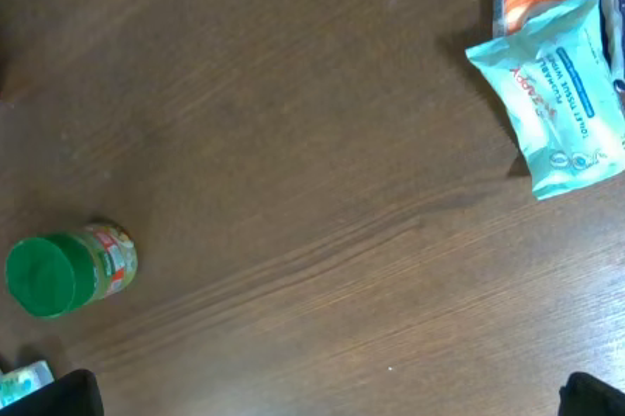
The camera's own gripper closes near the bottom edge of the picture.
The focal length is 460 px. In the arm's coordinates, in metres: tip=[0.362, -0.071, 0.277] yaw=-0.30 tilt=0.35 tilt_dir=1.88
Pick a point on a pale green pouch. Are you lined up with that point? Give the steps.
Pale green pouch: at (544, 65)
Where the gripper would land: (399, 225)
Gap right in the image ~ 0.091 m
Gap up in the image ~ 0.112 m
Image right, in the arm's axes = (cos(yaw), sin(yaw)) = (cos(-0.30), sin(-0.30)) = (0.955, -0.296)
Image up, in the arm's axes = (-sin(yaw), cos(yaw)) = (0.296, 0.955)
Move = gap right * image right + gap up * image up = 0.091 * (0.955, -0.296) + 0.112 * (0.296, 0.955) = (0.120, 0.080) m
Goal = tip + move = (0.362, -0.071) + (0.120, 0.080) = (0.482, 0.009) m
Length of the move = sqrt(0.120**2 + 0.080**2) = 0.144 m
Lined up (within 0.02 m)? 0.144 >= 0.02, so no
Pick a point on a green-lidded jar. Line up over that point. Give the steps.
Green-lidded jar: at (71, 267)
Where the gripper would land: (399, 225)
Gap right in the image ~ -0.242 m
Gap up in the image ~ -0.029 m
Image right, in the arm's axes = (cos(yaw), sin(yaw)) = (cos(-0.30), sin(-0.30)) = (0.955, -0.296)
Image up, in the arm's axes = (-sin(yaw), cos(yaw)) = (0.296, 0.955)
Move = gap right * image right + gap up * image up = -0.242 * (0.955, -0.296) + (-0.029) * (0.296, 0.955) = (-0.240, 0.044) m
Goal = tip + move = (0.362, -0.071) + (-0.240, 0.044) = (0.122, -0.027) m
Length of the move = sqrt((-0.240)**2 + 0.044**2) = 0.244 m
Lined up before the move (within 0.02 m)? 0.244 >= 0.02, so no
